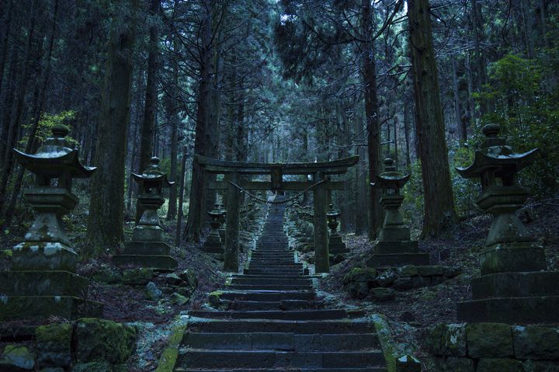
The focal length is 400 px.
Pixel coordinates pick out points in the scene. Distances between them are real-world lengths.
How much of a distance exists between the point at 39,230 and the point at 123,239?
4.62 metres

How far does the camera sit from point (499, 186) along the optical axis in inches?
184

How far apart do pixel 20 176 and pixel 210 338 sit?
289 inches

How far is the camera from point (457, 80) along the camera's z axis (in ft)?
79.6

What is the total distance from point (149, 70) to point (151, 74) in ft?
0.56

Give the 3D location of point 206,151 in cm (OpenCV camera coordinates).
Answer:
(-277, -130, 1505)

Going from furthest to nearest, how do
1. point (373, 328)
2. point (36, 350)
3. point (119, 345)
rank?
point (373, 328), point (119, 345), point (36, 350)

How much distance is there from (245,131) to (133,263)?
21.2 m

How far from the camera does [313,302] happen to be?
300 inches

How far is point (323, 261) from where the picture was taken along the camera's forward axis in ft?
39.8

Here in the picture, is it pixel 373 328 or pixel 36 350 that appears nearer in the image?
pixel 36 350

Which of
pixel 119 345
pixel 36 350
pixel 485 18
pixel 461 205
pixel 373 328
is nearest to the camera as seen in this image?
pixel 36 350

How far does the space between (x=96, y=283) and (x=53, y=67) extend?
12515 millimetres

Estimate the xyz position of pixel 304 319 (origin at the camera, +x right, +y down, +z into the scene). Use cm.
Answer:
(43, 226, 668)

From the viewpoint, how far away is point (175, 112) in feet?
60.3

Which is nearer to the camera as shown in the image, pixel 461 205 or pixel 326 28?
pixel 461 205

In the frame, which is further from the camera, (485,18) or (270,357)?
(485,18)

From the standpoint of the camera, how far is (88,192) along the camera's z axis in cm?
2127

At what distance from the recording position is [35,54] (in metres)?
12.8

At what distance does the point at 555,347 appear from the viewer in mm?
3707

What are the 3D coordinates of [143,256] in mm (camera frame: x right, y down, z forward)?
(-2814, 1459, 8156)

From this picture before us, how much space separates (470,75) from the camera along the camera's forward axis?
2147 centimetres

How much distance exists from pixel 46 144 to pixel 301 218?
22.3 metres
